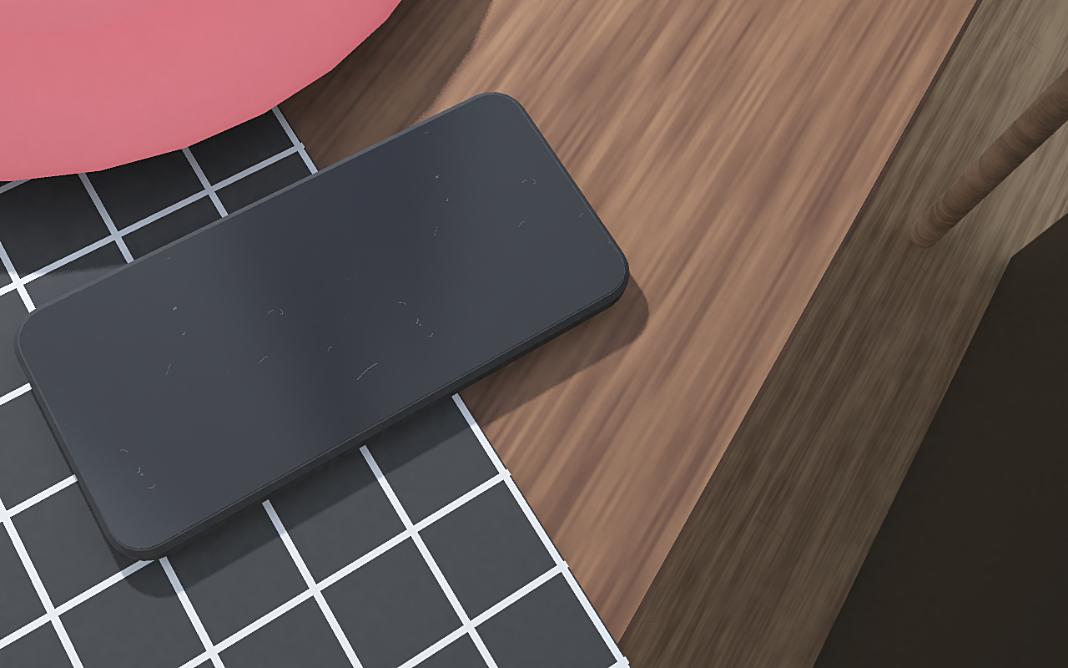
distance camera the phone near x=314, y=321
Measure in centimetres. Number only.
27.6
I'm trying to figure out if pixel x=57, y=106 or pixel x=775, y=37 is closer to the camera. Which?
pixel x=57, y=106
Check whether the distance from the camera to pixel x=3, y=58 exceeds 20 cm. True or false?
True
